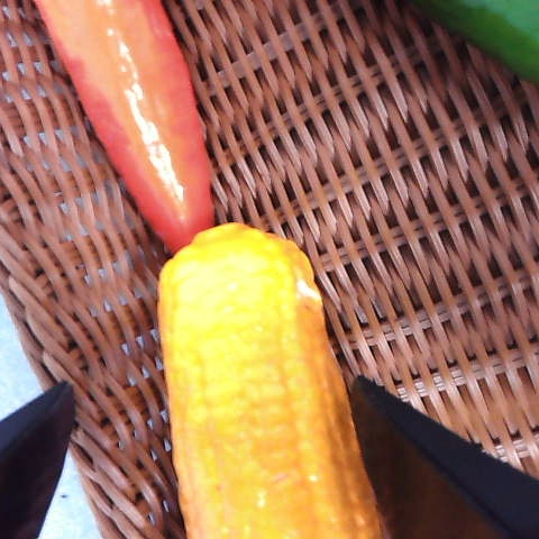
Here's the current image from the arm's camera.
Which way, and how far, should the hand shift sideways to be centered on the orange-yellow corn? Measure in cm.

Right: 0.8 centimetres

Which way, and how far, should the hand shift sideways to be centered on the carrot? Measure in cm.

Left: 2.1 centimetres

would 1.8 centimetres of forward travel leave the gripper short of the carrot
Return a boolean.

True

